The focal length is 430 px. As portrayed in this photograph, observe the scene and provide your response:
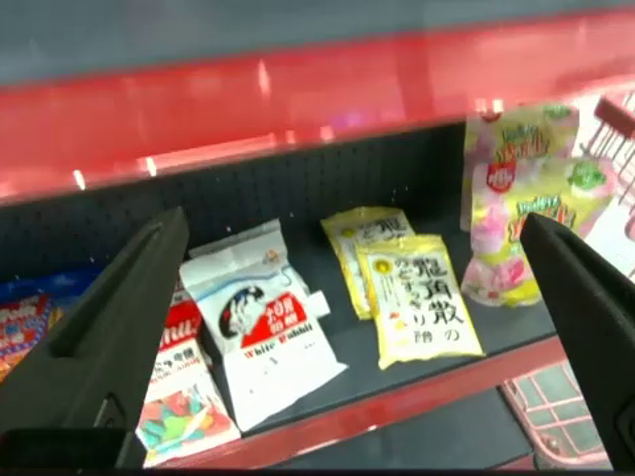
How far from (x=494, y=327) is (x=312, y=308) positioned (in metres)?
0.240

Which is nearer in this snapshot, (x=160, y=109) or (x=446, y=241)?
(x=160, y=109)

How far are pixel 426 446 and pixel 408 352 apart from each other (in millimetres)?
405

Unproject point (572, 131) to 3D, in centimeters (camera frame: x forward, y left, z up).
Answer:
(61.1, -36.0, 15.0)

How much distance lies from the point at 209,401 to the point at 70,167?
1.214 ft

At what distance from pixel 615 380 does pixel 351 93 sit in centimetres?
14.9

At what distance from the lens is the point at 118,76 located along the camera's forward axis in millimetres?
171

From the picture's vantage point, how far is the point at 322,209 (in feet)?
2.206

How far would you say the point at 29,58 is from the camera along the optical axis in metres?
0.174

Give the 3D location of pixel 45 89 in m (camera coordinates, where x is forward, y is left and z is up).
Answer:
(0.167, 0.103, 0.056)

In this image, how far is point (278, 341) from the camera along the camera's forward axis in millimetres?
512

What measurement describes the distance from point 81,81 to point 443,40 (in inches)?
6.04

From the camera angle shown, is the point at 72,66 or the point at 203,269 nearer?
the point at 72,66

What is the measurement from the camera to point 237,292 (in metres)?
0.542

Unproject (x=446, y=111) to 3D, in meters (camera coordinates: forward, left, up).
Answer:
(0.209, -0.062, 0.060)

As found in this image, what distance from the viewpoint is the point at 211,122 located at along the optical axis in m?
0.183

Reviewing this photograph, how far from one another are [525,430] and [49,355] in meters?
0.950

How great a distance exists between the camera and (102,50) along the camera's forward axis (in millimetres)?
178

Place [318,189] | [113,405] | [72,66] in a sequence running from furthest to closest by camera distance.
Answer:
[318,189] > [72,66] > [113,405]

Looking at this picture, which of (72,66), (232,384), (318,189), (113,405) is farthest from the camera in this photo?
(318,189)

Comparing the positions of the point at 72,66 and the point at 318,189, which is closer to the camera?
the point at 72,66

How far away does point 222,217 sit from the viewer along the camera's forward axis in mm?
624

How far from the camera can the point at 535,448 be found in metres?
0.821
